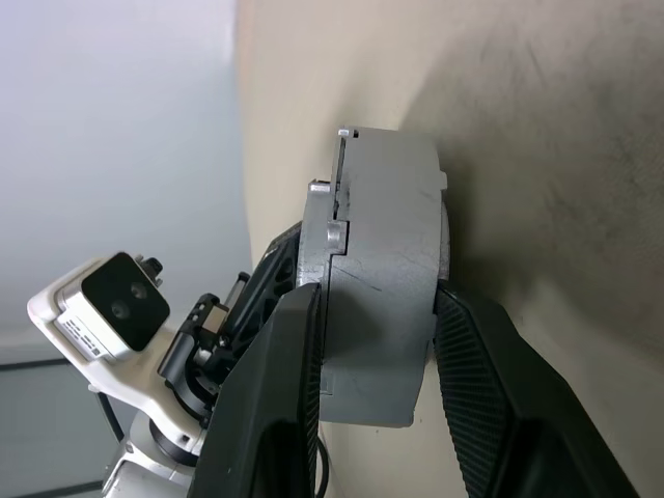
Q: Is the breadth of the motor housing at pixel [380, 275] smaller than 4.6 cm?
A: Yes.
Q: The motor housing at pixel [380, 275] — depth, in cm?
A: 9.1 cm.
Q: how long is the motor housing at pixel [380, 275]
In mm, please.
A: 79 mm.
